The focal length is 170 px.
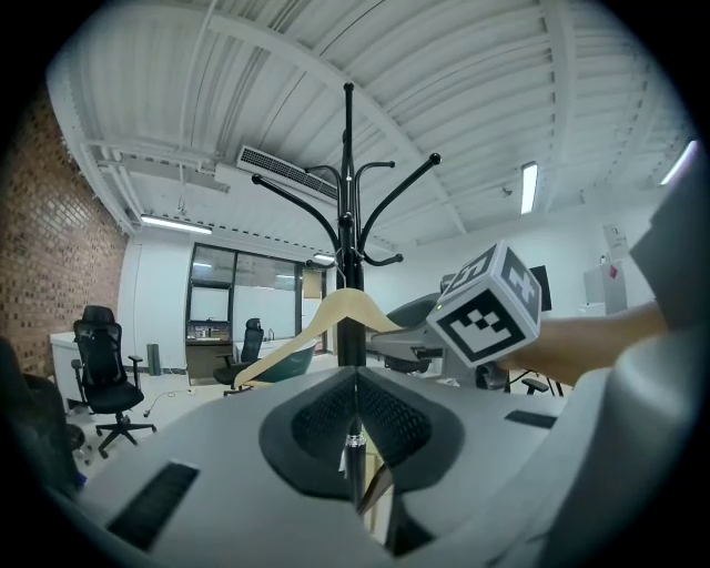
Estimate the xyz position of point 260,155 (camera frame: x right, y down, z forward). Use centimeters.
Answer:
(-129.9, -161.4, 178.0)

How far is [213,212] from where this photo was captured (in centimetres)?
343.5

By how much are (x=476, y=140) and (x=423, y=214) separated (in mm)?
2255

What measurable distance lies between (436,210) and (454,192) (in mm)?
730

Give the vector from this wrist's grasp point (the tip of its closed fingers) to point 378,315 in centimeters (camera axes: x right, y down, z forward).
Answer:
(2.7, 1.0, 15.6)

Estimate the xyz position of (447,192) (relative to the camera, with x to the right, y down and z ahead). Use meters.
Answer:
(1.865, -1.737, 3.032)

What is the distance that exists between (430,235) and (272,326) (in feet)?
21.15

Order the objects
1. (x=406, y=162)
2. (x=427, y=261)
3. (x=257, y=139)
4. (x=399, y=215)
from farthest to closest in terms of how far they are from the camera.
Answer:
(x=427, y=261), (x=399, y=215), (x=406, y=162), (x=257, y=139)

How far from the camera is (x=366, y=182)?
2938 mm

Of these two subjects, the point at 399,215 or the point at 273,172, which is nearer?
the point at 273,172

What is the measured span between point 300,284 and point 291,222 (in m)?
3.10

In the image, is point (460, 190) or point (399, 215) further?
point (399, 215)

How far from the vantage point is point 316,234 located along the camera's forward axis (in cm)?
538.3

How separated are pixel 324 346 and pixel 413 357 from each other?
7549 millimetres

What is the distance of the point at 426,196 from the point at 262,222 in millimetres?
4342

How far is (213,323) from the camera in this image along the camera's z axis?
4206mm

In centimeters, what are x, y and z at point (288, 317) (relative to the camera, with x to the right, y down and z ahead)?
(-270.9, 164.9, 630.4)

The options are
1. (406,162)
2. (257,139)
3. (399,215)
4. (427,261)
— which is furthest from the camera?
(427,261)

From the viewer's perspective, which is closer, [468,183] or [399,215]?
[468,183]

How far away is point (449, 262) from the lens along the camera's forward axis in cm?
473.4

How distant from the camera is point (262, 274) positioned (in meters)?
5.82

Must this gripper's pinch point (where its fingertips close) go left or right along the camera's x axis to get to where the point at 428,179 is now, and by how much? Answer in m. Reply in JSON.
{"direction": "right", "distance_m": 1.223}

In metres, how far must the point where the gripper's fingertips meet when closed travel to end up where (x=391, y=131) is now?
2.46

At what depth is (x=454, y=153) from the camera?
205.3 centimetres

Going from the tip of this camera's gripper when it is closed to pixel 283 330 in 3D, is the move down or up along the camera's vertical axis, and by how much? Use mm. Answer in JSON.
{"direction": "down", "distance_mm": 2019}

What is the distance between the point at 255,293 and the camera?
5.52 meters

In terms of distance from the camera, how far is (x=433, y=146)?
6.592ft
